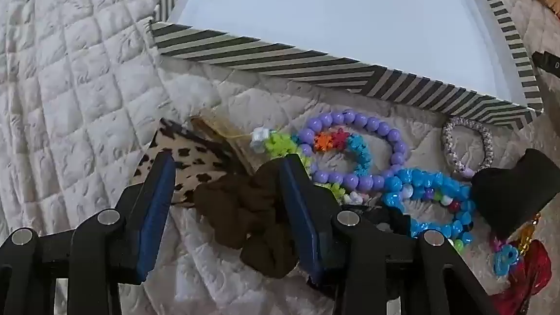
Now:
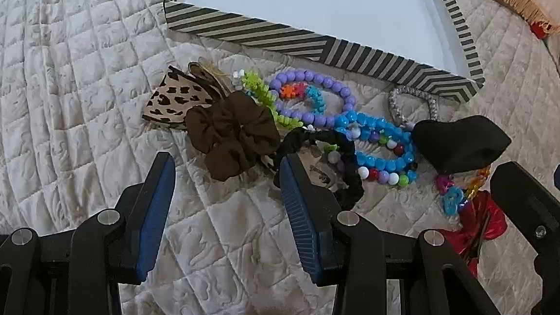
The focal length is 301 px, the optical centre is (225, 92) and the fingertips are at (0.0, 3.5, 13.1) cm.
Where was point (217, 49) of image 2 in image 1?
[226, 82]
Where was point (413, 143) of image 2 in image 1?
[471, 199]
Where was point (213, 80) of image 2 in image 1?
[223, 142]
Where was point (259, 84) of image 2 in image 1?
[289, 148]
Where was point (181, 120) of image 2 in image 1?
[181, 197]
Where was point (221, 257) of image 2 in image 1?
out of view
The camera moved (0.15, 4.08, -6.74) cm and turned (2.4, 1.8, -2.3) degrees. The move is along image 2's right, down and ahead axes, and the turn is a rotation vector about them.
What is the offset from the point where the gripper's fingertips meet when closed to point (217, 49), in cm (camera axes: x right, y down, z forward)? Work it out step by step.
In image 1: (226, 82)
Lens distortion: small
Corrected for the turn = (226, 82) rotated by (-2.4, -1.8, 2.3) degrees = (217, 94)
Shift in y = 94 - 49 = 45 px
Pixels from centre = 94 - 92 = 2 px
Depth = (focal length * move down - pixels from centre * move ahead) / shift = (301 * 4.08 - 2 * (-6.74)) / 45 = (1228.08 - (-13.48)) / 45 = 1241.56 / 45 = 27.6 cm
Right of the camera = (x - centre x) * depth / focal length = (217 - 225) * 27.6 / 301 = -0.7 cm
Down from the camera = (y - centre y) * depth / focal length = (49 - 92) * 27.6 / 301 = -3.9 cm
Offset = (right, down, depth) - fingertips = (-0.7, -3.9, 27.6) - (0.0, 3.5, 13.1) = (-0.7, -7.4, 14.5) cm
Between the fingers? no
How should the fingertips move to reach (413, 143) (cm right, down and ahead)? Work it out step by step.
In image 1: (471, 199)
Lens distortion: too large to triangulate
Estimated depth: about 20.4 cm
Right of the camera: about 15.0 cm
Down from the camera: about 4.1 cm
Offset = (right, down, depth) - fingertips = (15.0, 4.1, 20.4) - (0.0, 3.5, 13.1) = (15.0, 0.6, 7.3) cm
Between the fingers? no
